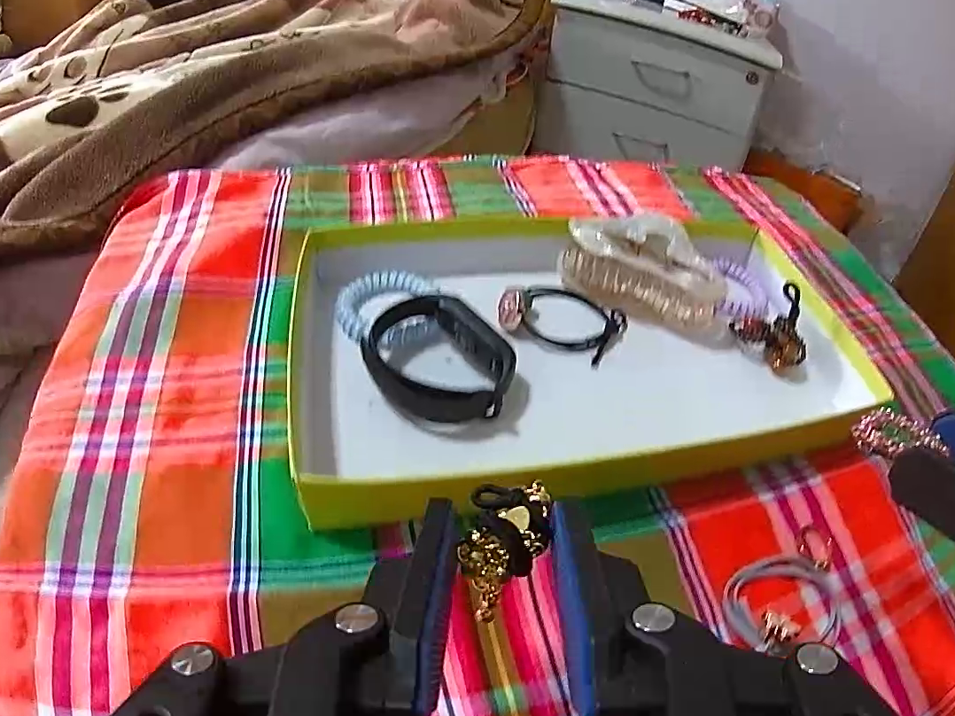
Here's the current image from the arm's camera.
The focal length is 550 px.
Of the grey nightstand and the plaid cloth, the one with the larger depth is the grey nightstand.
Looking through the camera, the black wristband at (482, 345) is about 23.3 cm away.
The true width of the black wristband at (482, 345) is 6.7 cm.
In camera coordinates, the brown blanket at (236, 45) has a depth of 72.4 cm.
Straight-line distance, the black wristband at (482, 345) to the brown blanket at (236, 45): 85.6 cm.
